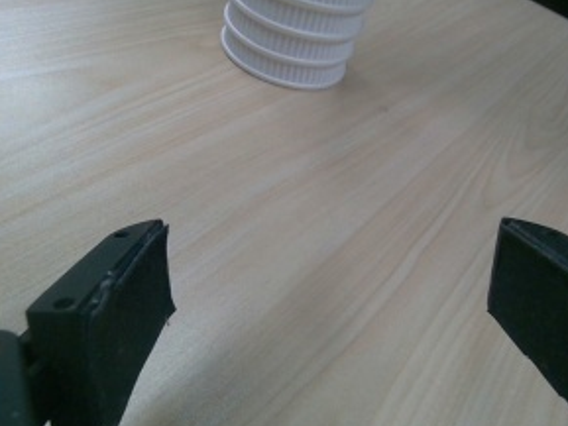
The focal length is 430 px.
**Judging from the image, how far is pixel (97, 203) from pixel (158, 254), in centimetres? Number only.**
8

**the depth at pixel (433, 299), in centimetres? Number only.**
17

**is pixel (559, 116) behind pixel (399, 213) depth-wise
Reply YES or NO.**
YES.

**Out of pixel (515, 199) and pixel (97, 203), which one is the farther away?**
pixel (515, 199)

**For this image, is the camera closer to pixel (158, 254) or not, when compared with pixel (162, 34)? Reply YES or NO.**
YES.

